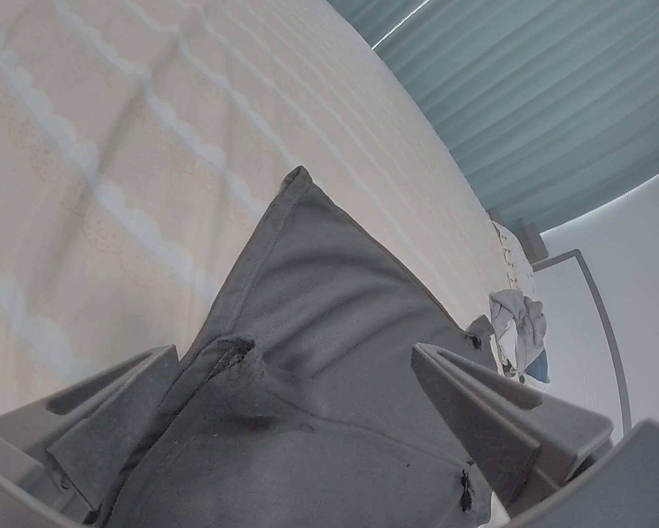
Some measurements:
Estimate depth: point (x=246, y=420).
126 millimetres
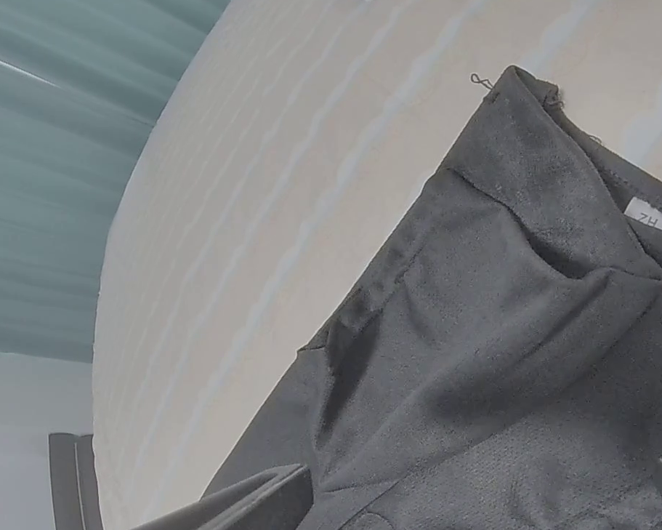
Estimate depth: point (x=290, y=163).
335 millimetres
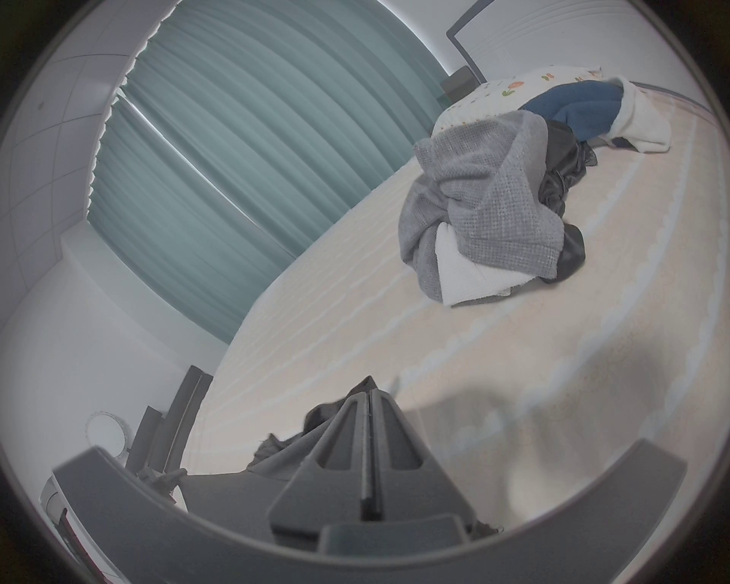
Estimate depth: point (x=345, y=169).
1183 millimetres
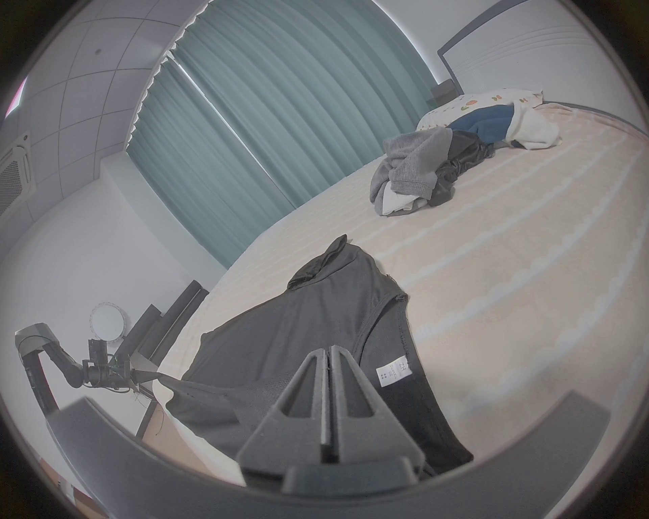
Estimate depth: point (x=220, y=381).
262 millimetres
